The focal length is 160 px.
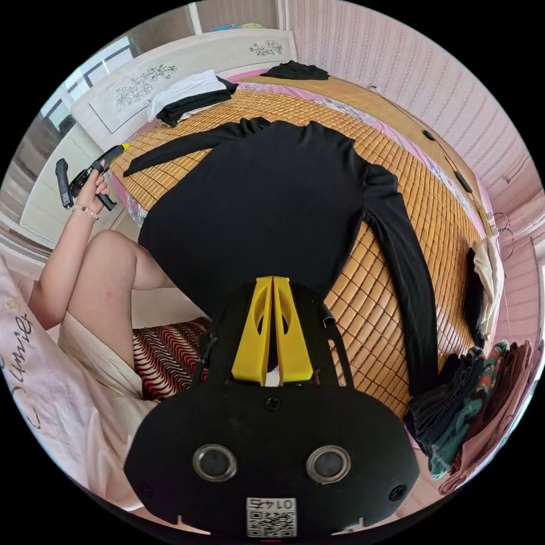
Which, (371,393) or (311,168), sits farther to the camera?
(311,168)

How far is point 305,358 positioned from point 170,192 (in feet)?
1.69

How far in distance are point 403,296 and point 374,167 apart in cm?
38.3

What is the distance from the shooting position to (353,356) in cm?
28.4

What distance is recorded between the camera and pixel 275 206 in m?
0.34

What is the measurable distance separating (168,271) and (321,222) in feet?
1.23

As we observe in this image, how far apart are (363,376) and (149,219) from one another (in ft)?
2.18

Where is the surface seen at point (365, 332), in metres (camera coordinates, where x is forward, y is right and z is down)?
(0.292, 0.195, 0.112)

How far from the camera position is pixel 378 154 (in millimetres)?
394

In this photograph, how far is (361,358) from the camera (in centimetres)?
28.3

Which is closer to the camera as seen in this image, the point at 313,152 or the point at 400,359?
the point at 400,359

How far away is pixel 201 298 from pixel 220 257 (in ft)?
0.32

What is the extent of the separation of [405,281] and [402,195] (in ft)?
0.88

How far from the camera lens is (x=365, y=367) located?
0.28m

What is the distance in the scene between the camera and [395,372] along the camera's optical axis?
270 millimetres

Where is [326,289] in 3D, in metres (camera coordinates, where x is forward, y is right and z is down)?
(0.308, 0.105, 0.021)

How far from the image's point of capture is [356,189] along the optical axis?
0.35 m

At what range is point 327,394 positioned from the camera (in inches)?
1.78

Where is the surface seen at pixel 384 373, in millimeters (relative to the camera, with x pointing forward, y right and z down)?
(272, 251, 212)

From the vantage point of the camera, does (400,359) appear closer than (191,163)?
Yes

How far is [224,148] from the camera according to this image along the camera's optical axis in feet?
1.28
